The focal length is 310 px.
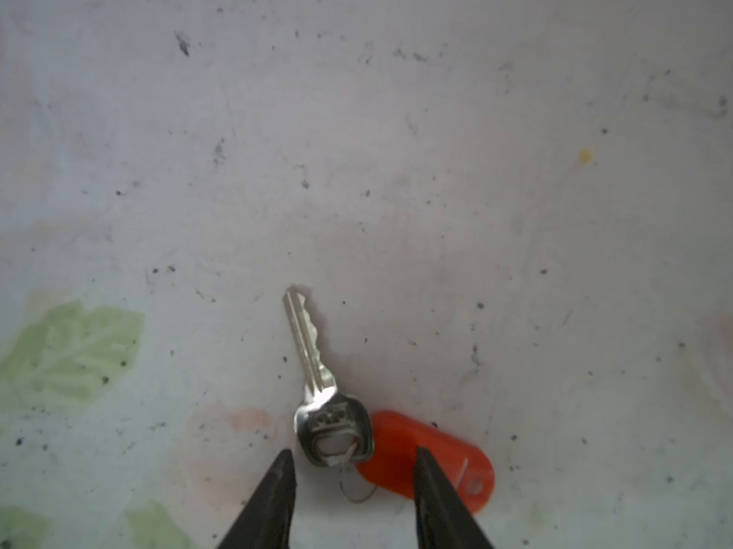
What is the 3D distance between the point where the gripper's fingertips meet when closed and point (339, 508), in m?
0.021

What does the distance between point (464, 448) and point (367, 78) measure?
11.4cm

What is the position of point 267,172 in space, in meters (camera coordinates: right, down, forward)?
(-0.031, -0.029, 0.095)

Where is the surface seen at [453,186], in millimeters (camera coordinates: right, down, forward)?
(27, -25, 100)

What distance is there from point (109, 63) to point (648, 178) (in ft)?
0.555

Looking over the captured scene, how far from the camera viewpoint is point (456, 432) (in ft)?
0.335

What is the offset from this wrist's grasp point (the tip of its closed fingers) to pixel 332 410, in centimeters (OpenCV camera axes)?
(-0.6, -1.5, 0.4)

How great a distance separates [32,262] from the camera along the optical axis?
9.0 centimetres

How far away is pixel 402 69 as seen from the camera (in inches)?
3.84

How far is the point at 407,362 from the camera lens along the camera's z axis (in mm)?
100

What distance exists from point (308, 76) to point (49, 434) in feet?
0.435

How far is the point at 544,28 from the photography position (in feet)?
0.330

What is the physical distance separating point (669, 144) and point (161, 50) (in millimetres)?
159

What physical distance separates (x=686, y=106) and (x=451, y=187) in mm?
79

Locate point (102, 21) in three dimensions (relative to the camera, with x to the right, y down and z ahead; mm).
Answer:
(-77, -69, 90)

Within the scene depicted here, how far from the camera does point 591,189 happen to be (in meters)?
0.103

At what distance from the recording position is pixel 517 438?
0.341 ft

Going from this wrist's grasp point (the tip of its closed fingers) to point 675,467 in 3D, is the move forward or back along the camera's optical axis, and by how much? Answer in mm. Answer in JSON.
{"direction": "forward", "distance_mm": 17}

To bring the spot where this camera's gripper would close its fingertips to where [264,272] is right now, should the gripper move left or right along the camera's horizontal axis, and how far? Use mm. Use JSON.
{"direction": "left", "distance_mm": 27}

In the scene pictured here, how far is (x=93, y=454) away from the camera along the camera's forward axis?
3.65 inches

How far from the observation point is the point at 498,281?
0.102 metres
